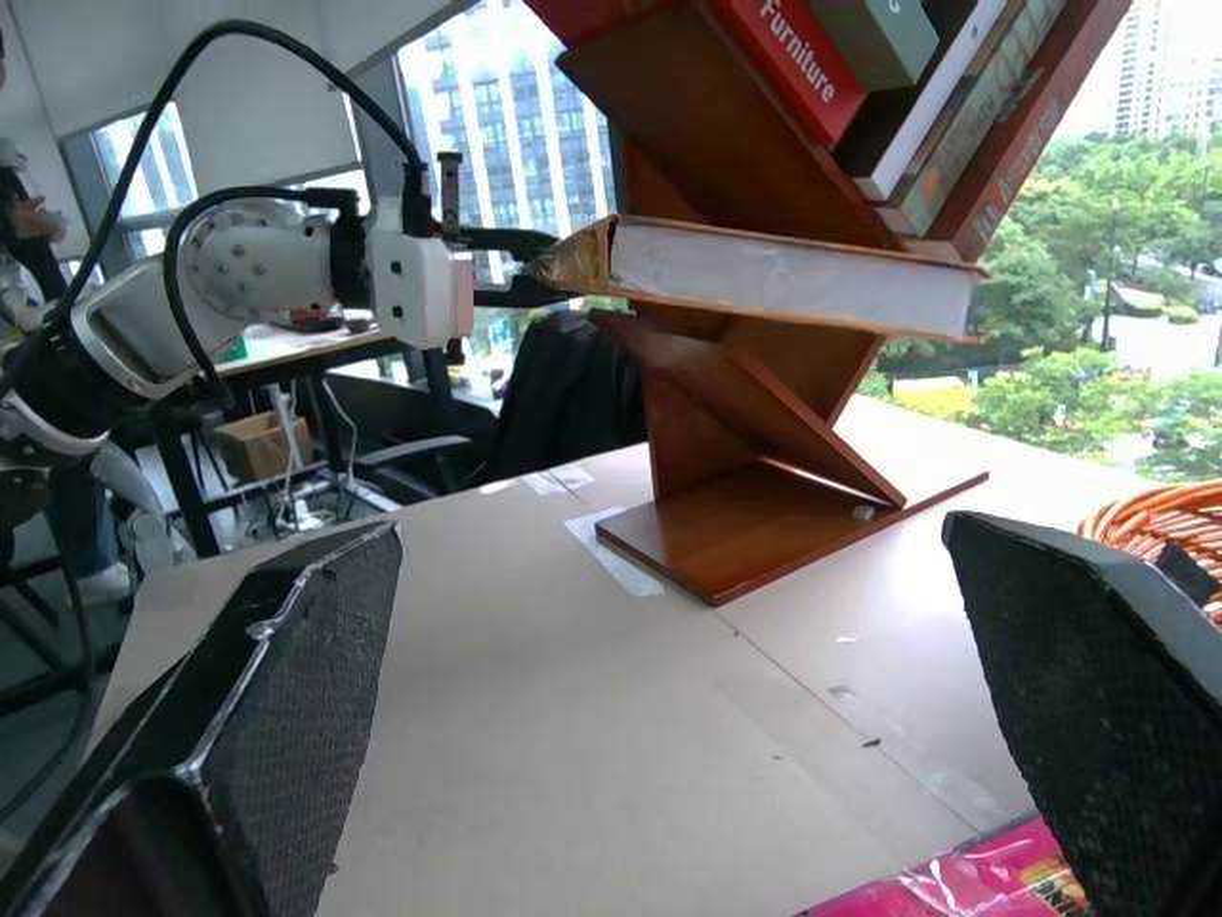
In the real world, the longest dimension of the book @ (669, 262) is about 210mm.
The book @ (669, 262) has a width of 37mm.
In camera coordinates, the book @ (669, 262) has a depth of 343mm.
